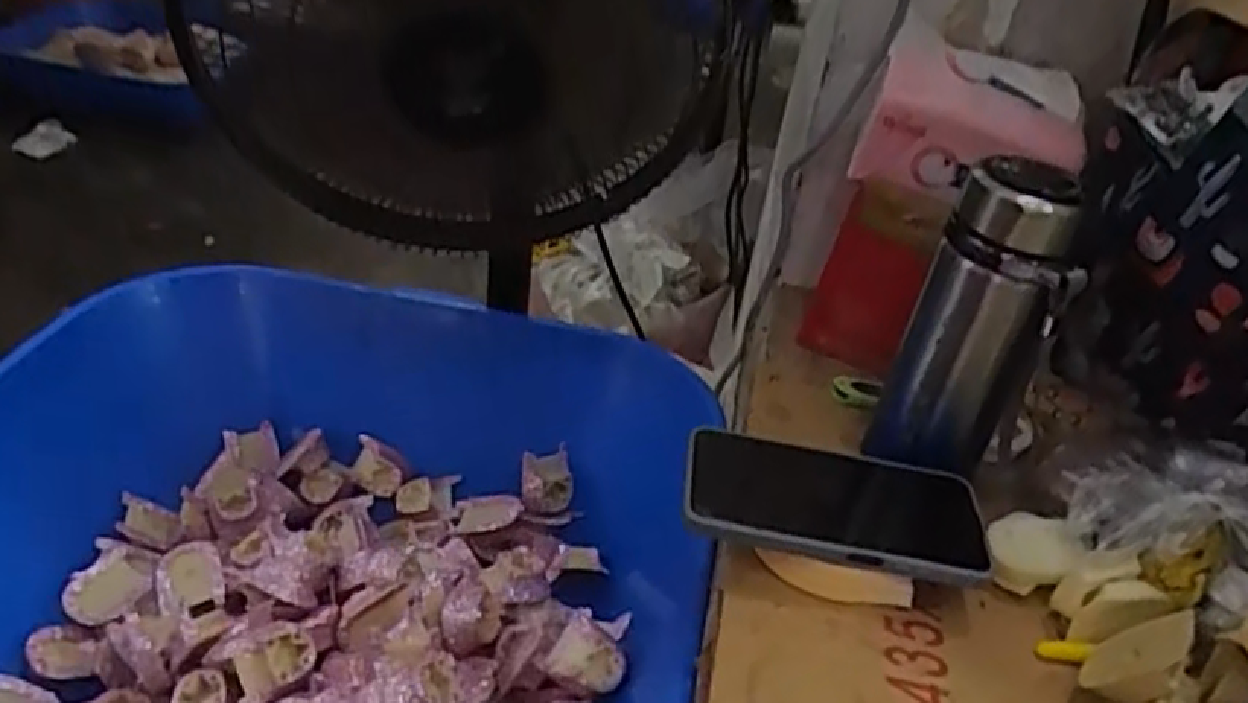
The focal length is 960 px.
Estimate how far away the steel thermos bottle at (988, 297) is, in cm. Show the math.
Edge pixels: (1048, 163), (930, 467)
Actual size ≈ 18.6 cm
Size in pixels = √((1048 − 930)² + (467 − 163)²) = 326 px
Depth = focal length × actual size ÷ size in pixels = 960 × 18.6 ÷ 326 = 54.8 cm
